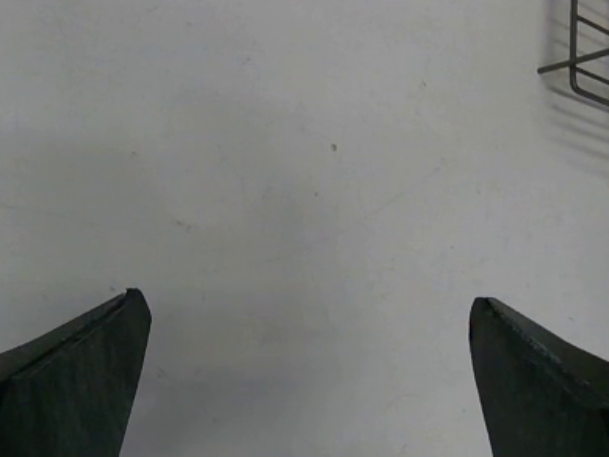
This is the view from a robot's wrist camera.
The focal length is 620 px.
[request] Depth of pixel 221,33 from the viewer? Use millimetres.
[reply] about 240 mm
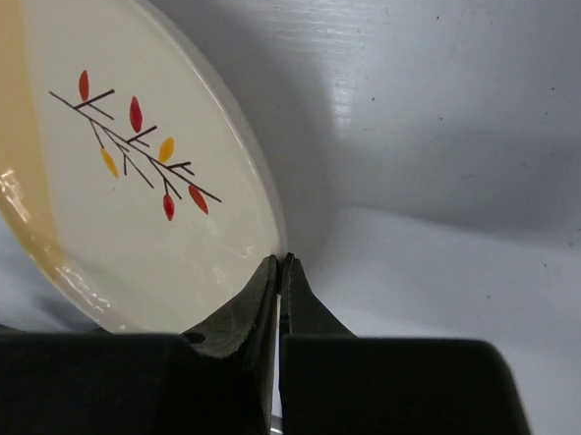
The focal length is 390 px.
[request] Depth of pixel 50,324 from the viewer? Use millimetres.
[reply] about 345 mm
